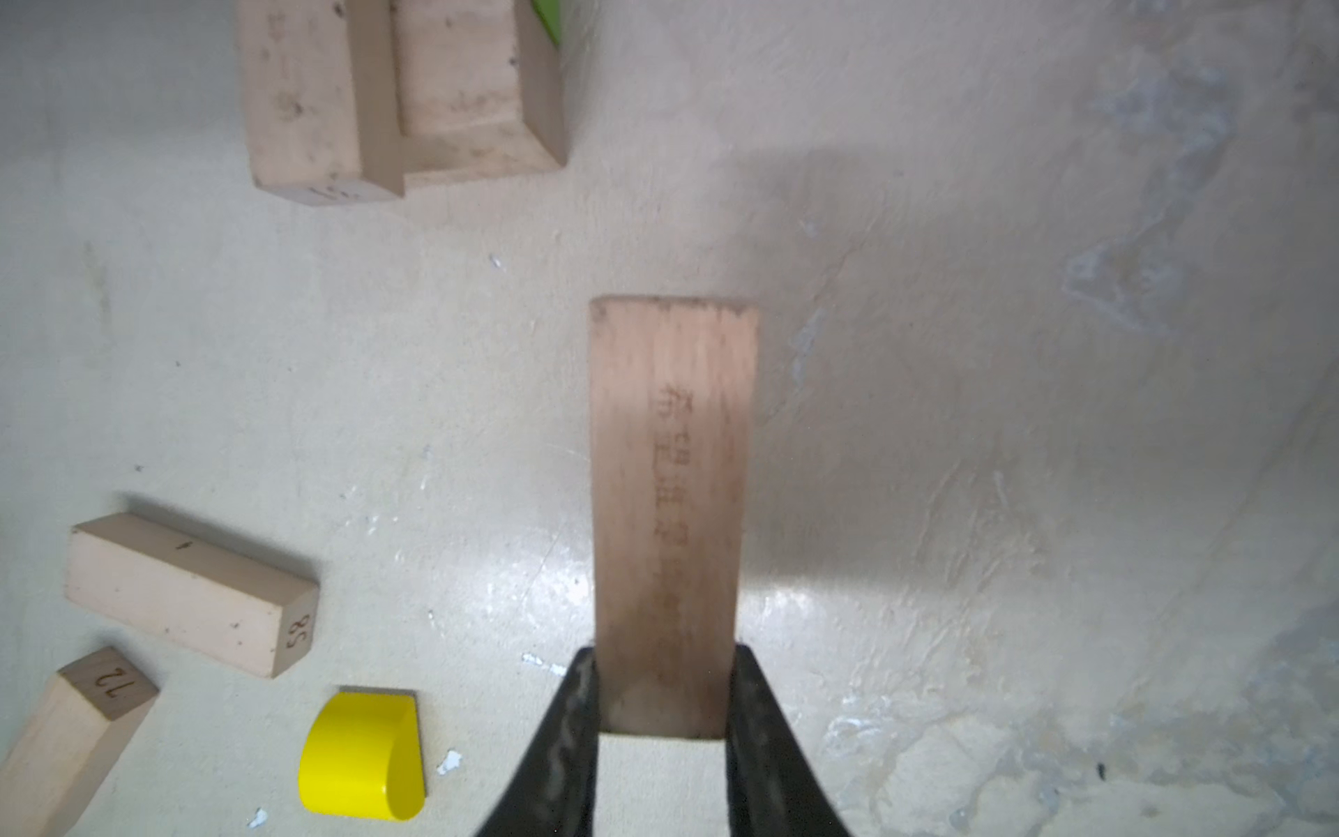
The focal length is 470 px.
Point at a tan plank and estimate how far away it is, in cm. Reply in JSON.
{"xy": [671, 350], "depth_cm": 6.8}
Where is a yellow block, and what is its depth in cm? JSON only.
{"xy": [360, 771], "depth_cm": 14.2}
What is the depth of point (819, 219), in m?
0.125
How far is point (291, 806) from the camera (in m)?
0.167
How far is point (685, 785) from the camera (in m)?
0.062
